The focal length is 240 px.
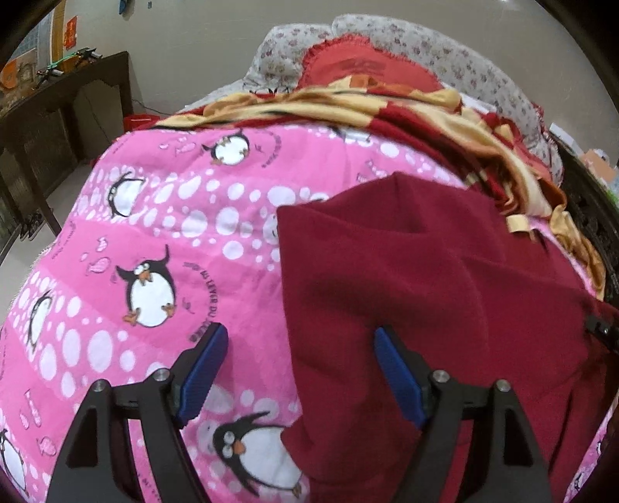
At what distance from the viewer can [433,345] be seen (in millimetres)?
114

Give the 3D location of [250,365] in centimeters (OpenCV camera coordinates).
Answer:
(-2.6, 5.5, 11.8)

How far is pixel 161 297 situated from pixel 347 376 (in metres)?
0.113

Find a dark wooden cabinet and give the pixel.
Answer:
[50, 128]

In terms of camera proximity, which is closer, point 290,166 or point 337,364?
point 337,364

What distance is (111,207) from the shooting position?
176 millimetres

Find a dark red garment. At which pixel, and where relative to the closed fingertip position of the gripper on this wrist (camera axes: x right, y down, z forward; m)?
[426,294], offset (0.074, -0.017, -0.008)

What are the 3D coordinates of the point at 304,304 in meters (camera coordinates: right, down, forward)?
(0.003, 0.020, 0.121)

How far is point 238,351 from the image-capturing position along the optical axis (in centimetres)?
12.1

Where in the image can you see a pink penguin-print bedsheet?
[166, 217]

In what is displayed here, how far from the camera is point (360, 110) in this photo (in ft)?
0.671

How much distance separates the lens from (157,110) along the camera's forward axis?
1.004 meters

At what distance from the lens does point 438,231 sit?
0.458 ft

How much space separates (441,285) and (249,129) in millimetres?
203

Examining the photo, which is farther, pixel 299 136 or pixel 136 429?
pixel 299 136

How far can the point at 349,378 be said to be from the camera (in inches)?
4.13

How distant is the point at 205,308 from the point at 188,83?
1.342m

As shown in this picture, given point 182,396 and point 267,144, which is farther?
point 267,144

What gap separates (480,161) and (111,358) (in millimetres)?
369

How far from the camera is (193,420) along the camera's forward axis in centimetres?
9.7
